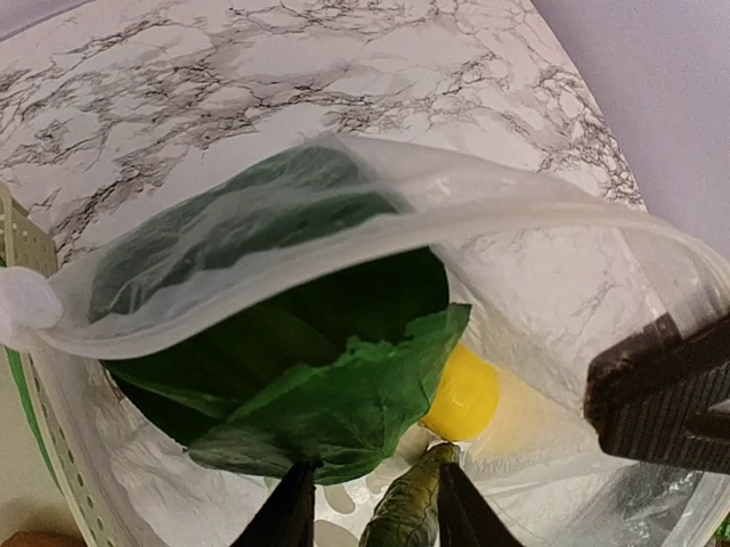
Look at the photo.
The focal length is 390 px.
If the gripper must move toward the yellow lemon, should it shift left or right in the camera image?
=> Right
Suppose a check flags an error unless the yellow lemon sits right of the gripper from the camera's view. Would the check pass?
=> Yes
